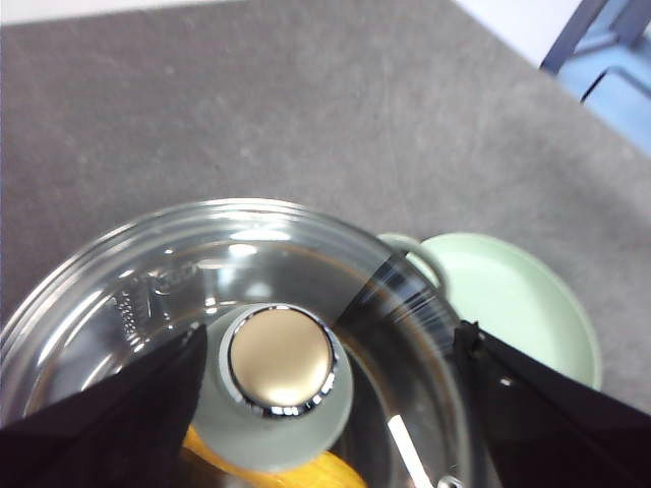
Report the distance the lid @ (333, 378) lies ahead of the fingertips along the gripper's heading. Approximately 3.7 centimeters.
